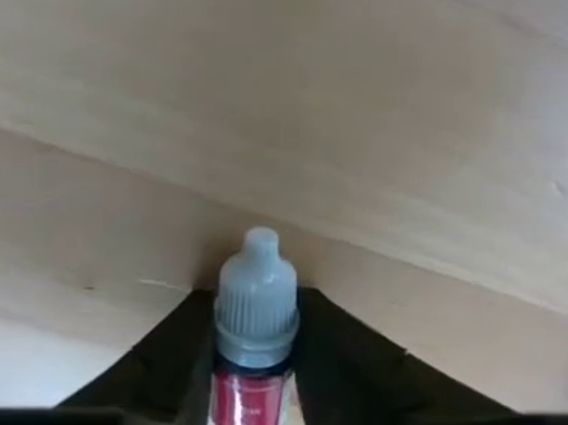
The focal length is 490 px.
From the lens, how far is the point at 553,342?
0.120 m

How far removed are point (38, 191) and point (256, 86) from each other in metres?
0.047

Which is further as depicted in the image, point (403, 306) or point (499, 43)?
point (403, 306)

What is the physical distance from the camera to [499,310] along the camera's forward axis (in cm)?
11.4

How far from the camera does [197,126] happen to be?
0.287ft

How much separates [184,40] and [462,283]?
7.5 centimetres

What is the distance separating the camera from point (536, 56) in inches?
3.43

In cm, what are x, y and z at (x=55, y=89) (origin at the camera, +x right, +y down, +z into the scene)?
(-4.0, -2.2, 8.2)

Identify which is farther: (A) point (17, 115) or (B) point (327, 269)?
(B) point (327, 269)

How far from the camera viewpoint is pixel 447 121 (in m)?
0.091

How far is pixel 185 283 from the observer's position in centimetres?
10.4

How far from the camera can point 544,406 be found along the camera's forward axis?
5.18 inches

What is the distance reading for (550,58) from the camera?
0.287 feet

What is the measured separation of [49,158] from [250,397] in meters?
0.060

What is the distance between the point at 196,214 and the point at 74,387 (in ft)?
0.202

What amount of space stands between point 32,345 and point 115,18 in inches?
3.13

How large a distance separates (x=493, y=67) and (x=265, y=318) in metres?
0.058

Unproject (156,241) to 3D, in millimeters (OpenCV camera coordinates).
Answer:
(-26, 6, 98)

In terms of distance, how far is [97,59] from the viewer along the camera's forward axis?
0.080 metres

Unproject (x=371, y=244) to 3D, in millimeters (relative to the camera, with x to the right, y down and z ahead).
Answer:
(17, 7, 103)

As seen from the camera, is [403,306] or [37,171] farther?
[403,306]
